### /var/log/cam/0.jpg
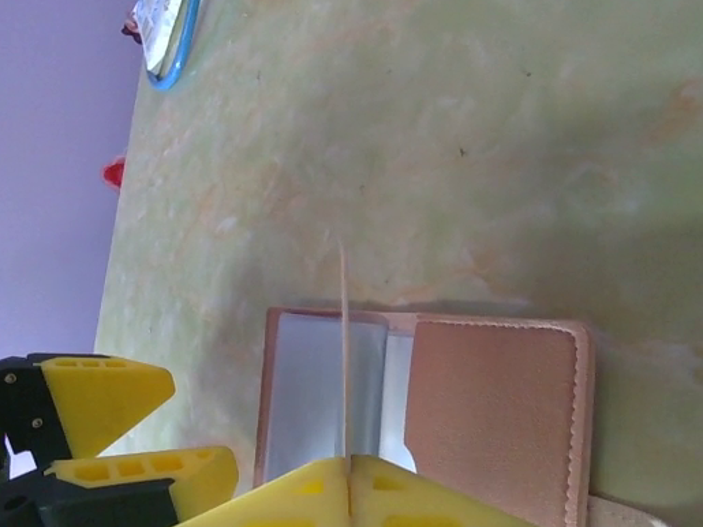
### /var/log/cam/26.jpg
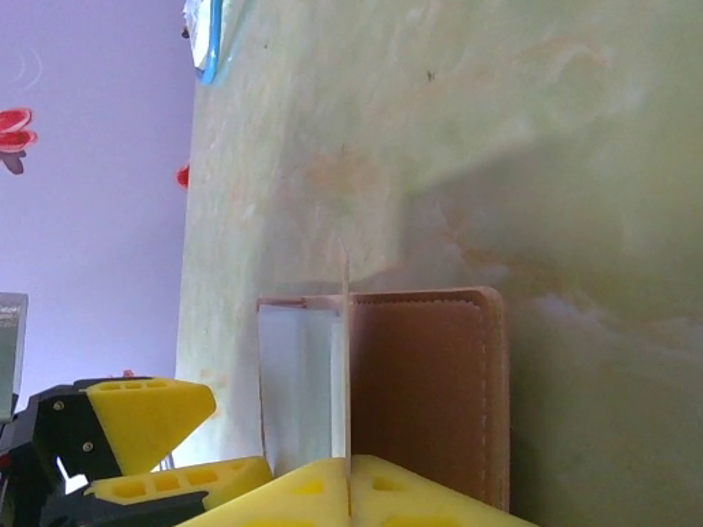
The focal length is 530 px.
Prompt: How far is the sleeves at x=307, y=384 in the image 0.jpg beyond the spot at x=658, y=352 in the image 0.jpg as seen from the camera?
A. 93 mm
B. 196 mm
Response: A.

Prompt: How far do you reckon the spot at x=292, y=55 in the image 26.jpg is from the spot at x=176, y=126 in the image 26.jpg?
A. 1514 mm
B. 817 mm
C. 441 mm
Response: C.

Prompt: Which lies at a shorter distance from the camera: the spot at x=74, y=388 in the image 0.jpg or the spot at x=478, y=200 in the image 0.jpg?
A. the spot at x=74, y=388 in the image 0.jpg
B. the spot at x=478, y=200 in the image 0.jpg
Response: B.

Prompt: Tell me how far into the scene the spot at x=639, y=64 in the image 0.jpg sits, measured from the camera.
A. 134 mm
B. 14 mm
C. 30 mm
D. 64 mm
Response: A.

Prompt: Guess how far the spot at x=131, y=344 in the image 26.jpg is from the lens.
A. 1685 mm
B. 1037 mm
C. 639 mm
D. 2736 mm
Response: C.

